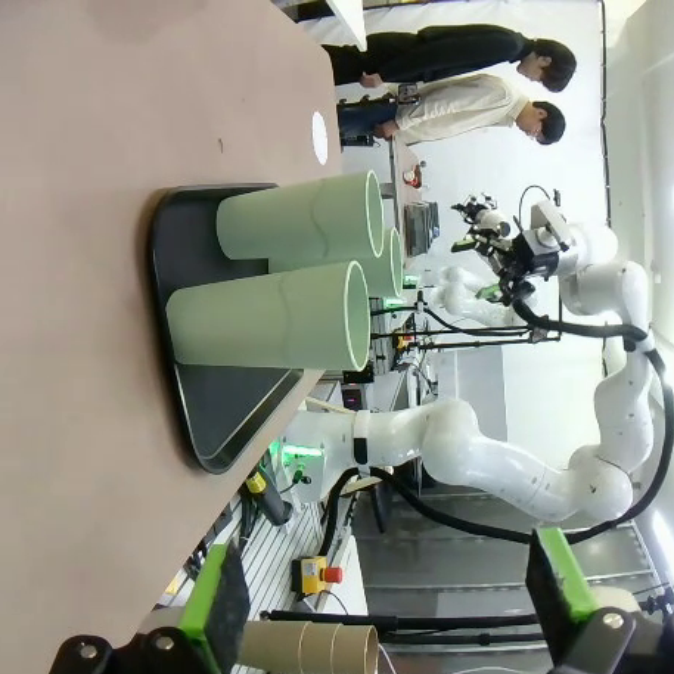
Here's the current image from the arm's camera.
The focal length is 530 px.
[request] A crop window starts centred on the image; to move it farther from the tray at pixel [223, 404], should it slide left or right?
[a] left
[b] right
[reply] [b] right
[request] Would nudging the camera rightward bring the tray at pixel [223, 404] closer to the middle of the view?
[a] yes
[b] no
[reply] [b] no
